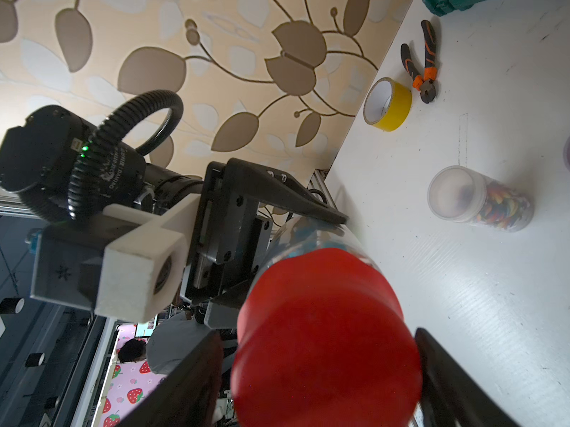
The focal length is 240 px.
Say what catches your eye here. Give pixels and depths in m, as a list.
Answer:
- red lid [325, 340]: 0.070 m

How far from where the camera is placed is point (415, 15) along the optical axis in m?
0.459

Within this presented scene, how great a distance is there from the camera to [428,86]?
39.1 centimetres

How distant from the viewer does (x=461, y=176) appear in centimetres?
22.3

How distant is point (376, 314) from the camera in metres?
0.071

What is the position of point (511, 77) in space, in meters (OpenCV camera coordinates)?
(0.302, -0.170, 0.285)

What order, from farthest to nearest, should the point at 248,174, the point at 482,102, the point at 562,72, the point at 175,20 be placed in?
the point at 175,20
the point at 482,102
the point at 562,72
the point at 248,174

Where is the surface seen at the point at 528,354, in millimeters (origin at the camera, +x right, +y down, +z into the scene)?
(273, 148, 241)

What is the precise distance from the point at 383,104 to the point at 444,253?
30.7cm

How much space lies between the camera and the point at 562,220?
22.5cm

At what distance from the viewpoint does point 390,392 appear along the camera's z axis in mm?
70

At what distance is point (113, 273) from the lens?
0.099 metres

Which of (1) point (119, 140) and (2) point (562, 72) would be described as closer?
(1) point (119, 140)

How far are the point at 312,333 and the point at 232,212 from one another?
0.383ft

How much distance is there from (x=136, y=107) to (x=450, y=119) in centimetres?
42.5

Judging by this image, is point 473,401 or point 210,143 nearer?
point 473,401

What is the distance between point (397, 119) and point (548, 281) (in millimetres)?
336

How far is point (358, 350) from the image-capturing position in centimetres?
6.9
